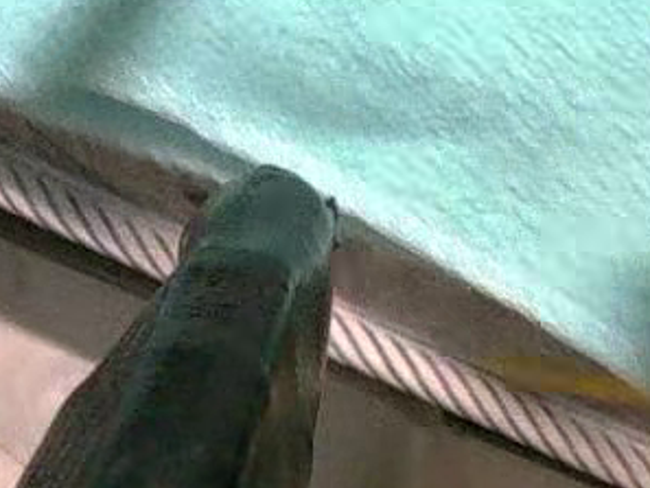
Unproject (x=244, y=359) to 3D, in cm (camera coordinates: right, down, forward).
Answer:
(-0.6, 0.8, 6.8)

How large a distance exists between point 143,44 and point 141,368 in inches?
2.55

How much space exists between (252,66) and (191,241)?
39 mm

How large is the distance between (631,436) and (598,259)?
0.254 feet

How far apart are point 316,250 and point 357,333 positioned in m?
0.100

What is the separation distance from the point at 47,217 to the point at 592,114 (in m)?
0.128

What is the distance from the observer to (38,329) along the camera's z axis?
59.5 centimetres

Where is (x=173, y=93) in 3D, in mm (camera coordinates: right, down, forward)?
(-20, -20, 122)

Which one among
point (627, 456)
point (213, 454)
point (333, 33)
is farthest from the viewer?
point (627, 456)

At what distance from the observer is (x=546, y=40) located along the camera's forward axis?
11.7 centimetres

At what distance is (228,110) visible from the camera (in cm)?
12.2

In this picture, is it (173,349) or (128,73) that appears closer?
(173,349)

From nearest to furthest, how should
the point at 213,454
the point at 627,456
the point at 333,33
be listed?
the point at 213,454
the point at 333,33
the point at 627,456

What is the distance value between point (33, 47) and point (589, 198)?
7.5 centimetres

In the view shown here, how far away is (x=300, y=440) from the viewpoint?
3.22 inches

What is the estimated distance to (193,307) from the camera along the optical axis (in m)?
0.073

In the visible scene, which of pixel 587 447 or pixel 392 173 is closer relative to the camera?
pixel 392 173

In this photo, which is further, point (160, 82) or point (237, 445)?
point (160, 82)

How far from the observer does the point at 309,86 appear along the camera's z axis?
119 mm

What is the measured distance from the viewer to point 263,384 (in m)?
0.066

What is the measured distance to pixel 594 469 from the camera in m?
0.183

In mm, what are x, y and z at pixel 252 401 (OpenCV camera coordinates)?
(-5, 11, 65)

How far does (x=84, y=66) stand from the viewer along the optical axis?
0.122 metres
